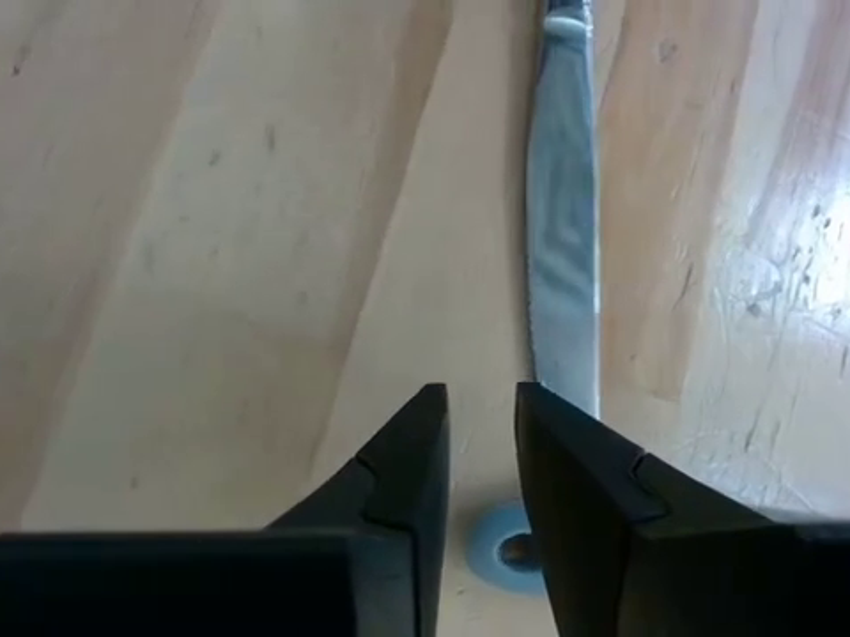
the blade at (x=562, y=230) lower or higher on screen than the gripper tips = higher
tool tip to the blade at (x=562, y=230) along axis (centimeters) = 4.1
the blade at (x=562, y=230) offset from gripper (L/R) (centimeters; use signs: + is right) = +1.9
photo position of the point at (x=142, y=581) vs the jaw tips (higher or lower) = lower
